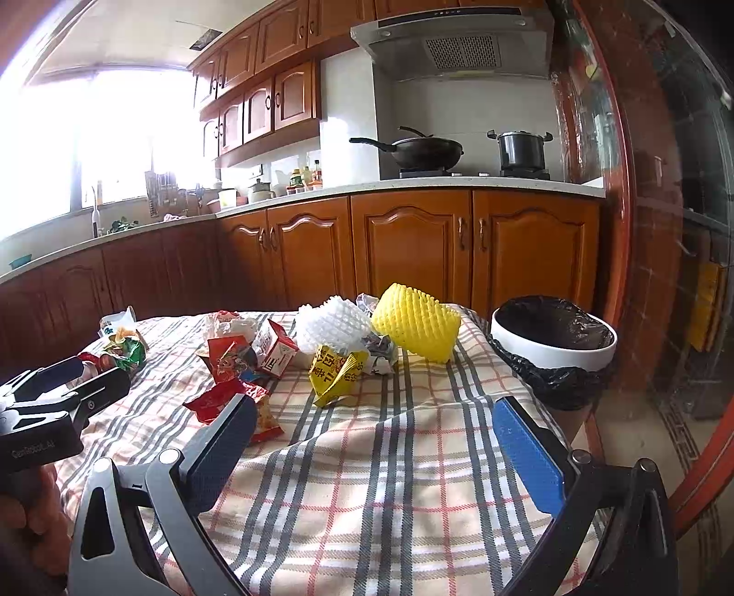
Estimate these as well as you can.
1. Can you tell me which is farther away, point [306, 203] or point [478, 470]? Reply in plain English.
Point [306, 203] is farther.
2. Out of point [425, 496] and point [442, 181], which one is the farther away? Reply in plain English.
Point [442, 181] is more distant.
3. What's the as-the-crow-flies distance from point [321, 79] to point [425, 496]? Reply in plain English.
About 176.8 centimeters apart.
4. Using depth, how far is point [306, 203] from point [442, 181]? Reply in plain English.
It's about 58.2 centimeters.
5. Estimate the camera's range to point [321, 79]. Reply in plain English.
It's 114.5 centimeters away.
